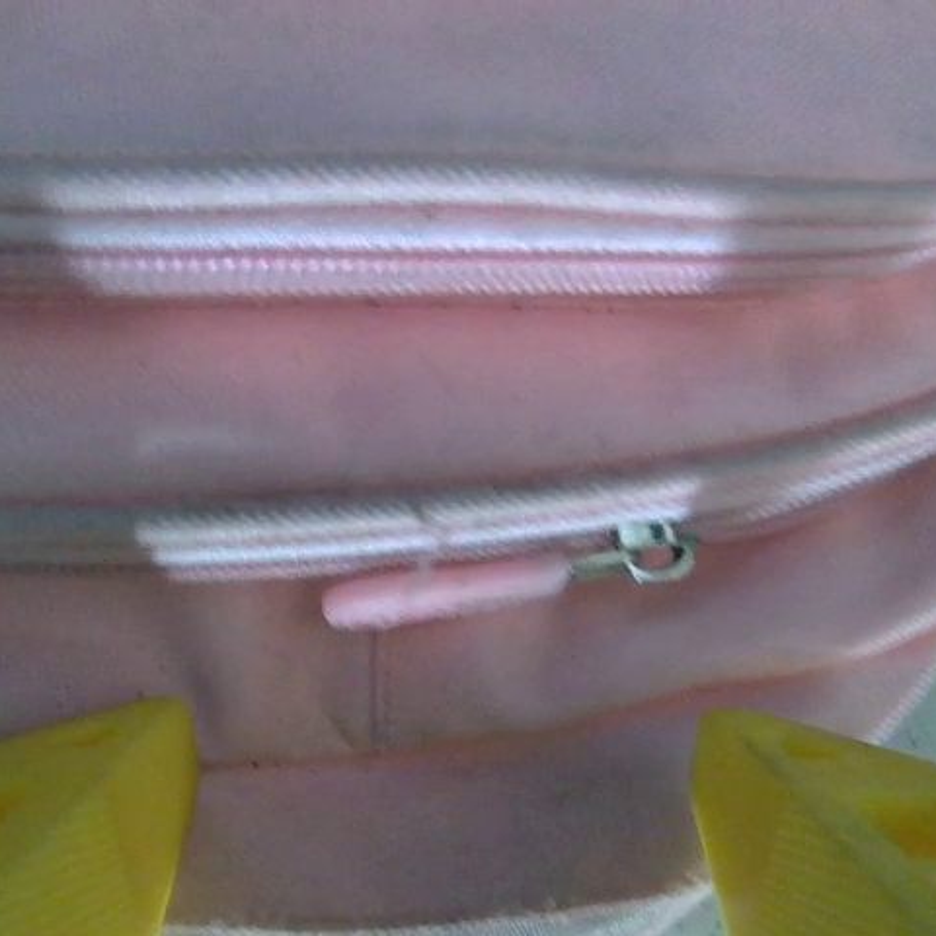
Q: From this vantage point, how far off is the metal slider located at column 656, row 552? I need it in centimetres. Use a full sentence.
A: Measured from the camera, the metal slider located at column 656, row 552 is 10.1 centimetres away.
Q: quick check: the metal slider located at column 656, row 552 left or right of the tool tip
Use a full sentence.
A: With respect to the fingers, the metal slider located at column 656, row 552 is located on the right.
